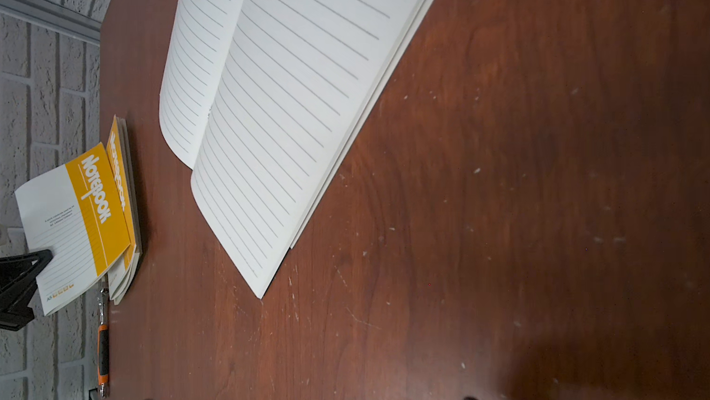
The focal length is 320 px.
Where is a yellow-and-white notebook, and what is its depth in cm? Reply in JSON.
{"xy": [73, 218], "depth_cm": 42.4}
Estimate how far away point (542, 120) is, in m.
0.092
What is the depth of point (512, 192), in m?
0.098
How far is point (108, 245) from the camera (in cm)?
40.7
